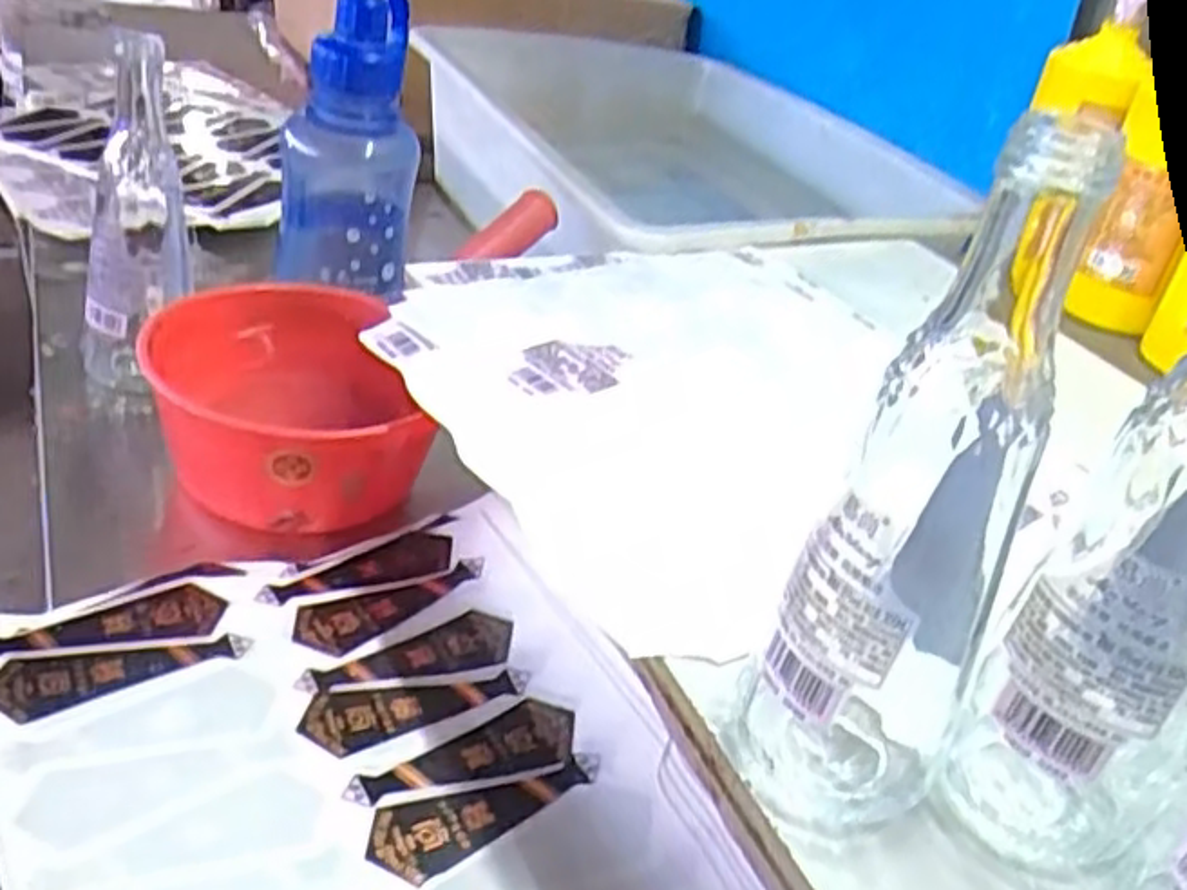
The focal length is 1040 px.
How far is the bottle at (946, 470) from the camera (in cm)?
28.9
